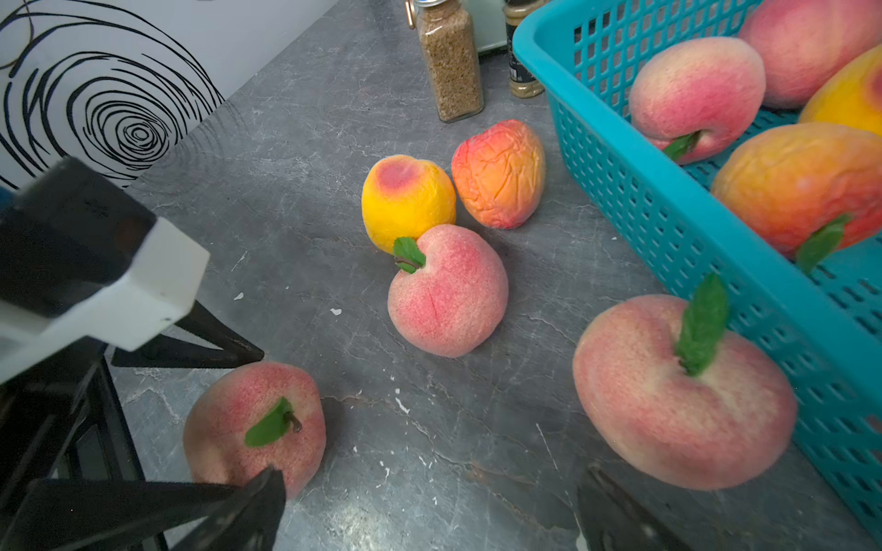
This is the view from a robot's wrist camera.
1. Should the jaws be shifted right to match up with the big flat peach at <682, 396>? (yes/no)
yes
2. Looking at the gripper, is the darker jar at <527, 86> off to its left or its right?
right
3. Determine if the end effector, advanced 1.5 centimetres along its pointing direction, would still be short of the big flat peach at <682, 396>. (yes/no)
yes
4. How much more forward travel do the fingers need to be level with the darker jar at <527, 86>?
30.1 centimetres
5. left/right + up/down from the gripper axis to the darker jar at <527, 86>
right: 9.5 centimetres, up: 10.8 centimetres
